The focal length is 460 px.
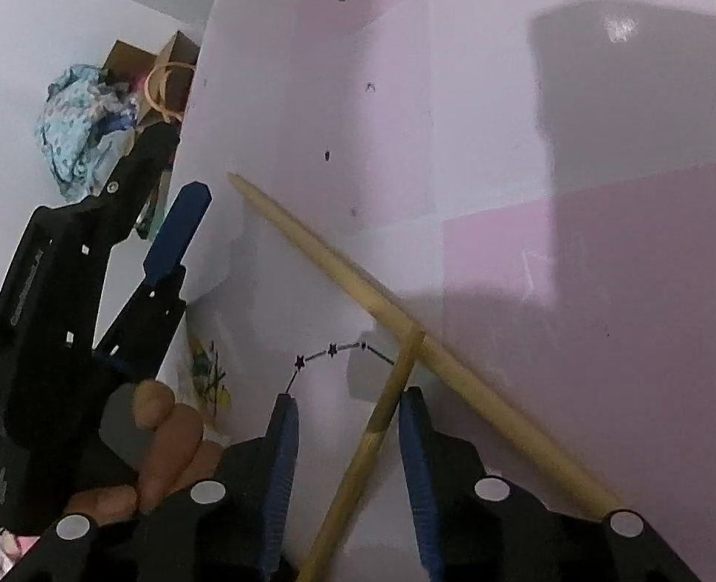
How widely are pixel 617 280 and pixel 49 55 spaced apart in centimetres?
153.6

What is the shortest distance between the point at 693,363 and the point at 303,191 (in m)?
0.15

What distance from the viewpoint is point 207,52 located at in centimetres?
33.0

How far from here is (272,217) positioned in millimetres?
191

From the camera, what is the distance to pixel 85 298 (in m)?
0.13

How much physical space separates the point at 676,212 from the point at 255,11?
0.30 m

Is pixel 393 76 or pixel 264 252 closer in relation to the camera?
pixel 393 76

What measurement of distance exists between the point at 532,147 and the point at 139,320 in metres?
0.19

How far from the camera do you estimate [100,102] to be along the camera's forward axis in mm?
1047

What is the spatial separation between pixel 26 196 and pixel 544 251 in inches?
60.85

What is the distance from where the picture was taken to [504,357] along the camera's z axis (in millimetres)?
109

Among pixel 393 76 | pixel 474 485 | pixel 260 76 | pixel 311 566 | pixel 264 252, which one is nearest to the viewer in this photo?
pixel 474 485

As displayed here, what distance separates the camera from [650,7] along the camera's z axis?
0.09 meters

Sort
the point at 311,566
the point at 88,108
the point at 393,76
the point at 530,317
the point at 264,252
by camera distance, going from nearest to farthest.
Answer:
the point at 530,317 < the point at 311,566 < the point at 393,76 < the point at 264,252 < the point at 88,108

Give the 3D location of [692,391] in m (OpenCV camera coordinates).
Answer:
(0.070, 0.020, 0.074)

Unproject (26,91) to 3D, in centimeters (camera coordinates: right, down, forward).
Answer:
(-112.1, -68.8, 113.0)

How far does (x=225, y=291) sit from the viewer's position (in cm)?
21.8

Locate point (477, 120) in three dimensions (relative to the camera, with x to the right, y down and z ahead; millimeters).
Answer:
(36, -51, 127)

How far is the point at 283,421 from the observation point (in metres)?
0.10

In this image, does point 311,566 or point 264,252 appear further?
point 264,252

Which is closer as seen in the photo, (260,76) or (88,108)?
(260,76)

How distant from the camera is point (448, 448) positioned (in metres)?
0.09

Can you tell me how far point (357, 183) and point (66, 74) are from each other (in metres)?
1.44
